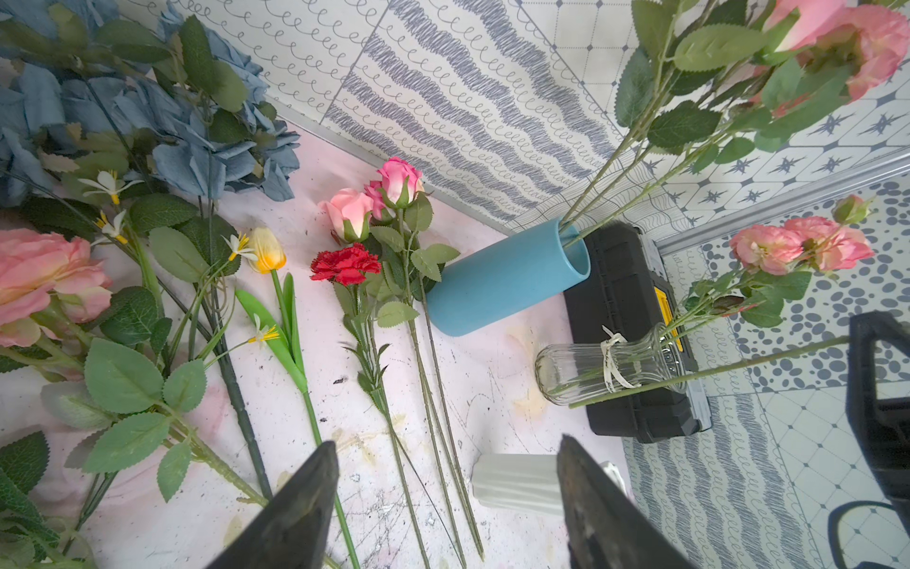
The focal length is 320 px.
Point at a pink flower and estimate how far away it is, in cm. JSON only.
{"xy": [766, 247], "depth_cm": 42.2}
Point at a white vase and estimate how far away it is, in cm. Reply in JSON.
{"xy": [513, 481], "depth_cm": 37.9}
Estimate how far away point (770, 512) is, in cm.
59.1
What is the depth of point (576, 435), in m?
0.624
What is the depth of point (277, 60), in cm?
38.0
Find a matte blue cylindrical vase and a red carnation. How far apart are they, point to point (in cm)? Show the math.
Matte blue cylindrical vase: at (523, 269), depth ~ 35.4 cm
Red carnation: at (342, 265), depth ~ 33.0 cm
Difference across the image ~ 19.2 cm
Depth difference = 35.4 - 33.0 = 2.4 cm
Straight-line distance = sqrt(difference across the image**2 + depth difference**2) = sqrt(19.2**2 + 2.4**2) = 19.3 cm
